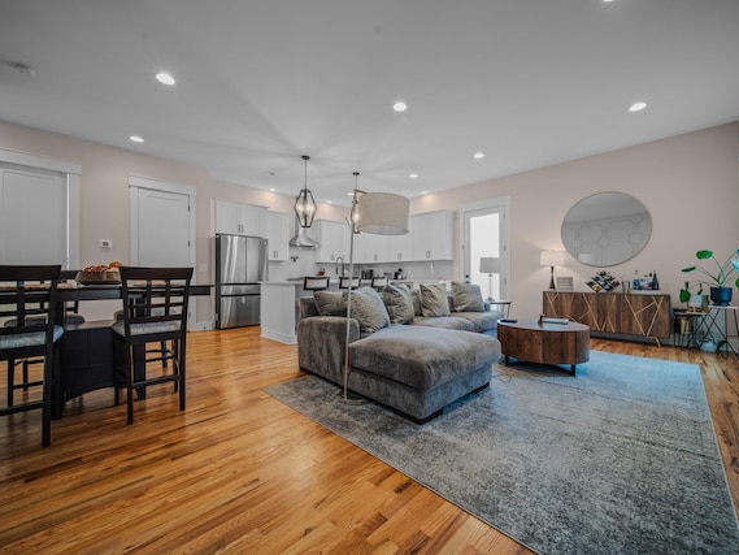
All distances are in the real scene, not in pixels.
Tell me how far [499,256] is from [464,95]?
3252 mm

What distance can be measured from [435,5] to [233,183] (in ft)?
17.8

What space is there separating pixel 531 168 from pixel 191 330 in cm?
648

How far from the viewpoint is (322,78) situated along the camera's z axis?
2.99 metres

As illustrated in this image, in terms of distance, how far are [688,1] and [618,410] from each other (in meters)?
2.86

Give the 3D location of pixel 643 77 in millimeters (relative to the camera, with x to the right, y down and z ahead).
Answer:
(2612, -1901, 2835)

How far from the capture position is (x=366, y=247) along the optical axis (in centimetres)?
801

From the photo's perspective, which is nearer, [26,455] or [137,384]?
[26,455]

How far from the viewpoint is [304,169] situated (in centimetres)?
551

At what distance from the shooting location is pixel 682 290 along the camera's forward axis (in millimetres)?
3756

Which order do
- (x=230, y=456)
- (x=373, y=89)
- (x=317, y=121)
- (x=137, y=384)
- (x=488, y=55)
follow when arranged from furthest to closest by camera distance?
(x=317, y=121) → (x=373, y=89) → (x=488, y=55) → (x=137, y=384) → (x=230, y=456)

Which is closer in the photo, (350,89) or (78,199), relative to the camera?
(350,89)

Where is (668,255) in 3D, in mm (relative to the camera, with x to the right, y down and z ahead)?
(4124, -305, 4093)

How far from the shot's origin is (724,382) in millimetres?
2587

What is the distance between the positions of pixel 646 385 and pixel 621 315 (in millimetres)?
1916

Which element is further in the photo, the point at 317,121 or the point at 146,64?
the point at 317,121

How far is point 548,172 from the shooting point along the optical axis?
5144 mm

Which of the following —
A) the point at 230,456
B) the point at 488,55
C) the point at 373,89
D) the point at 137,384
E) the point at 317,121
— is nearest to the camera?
the point at 230,456

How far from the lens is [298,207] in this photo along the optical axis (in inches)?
206

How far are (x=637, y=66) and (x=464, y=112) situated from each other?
5.12 ft

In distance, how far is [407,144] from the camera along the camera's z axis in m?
4.41

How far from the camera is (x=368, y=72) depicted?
9.47 ft

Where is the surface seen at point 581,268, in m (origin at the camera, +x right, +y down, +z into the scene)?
(3.38, -0.15, 4.79)
